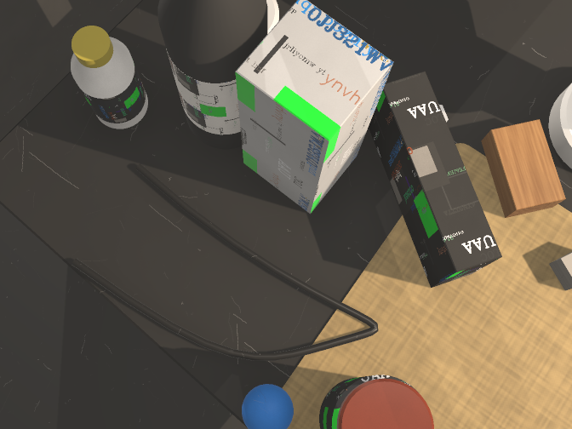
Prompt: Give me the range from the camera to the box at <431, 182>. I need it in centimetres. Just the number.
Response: 58.0

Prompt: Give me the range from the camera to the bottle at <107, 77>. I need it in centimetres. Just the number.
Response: 58.7

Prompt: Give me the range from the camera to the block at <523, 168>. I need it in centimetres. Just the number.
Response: 64.6

